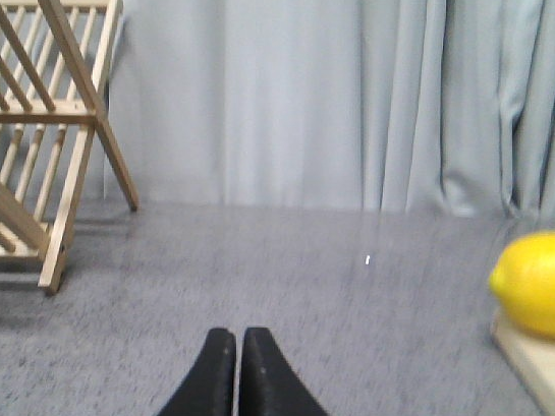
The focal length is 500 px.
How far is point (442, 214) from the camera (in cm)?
68.8
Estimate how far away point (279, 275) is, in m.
0.471
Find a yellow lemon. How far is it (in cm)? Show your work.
Pixel: (528, 277)
Endpoints: (526, 236), (526, 329)
Size in the image = 329 − 236 = 93 px
Physical size ≈ 5.8 cm
Distance from the camera = focal length × physical size / size in the image = 500 × 5.8 / 93 = 31.2 cm
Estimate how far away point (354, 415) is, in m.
0.279
